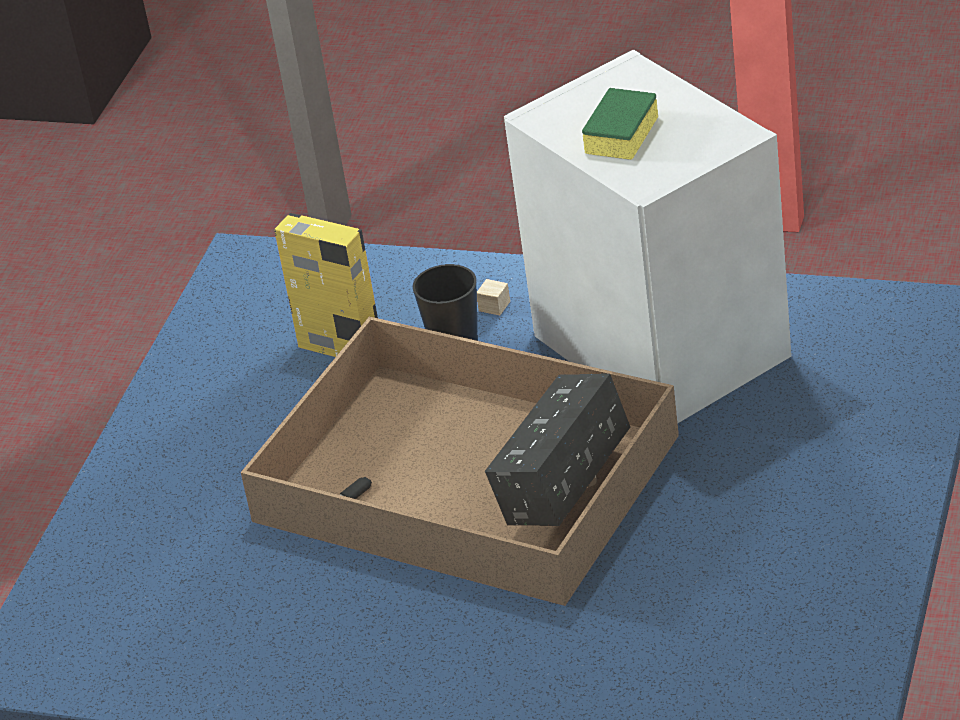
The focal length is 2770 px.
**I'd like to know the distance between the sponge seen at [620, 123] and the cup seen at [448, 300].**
0.38 metres.

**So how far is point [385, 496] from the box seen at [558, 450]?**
0.25 metres.

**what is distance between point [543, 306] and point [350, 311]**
0.23 metres.

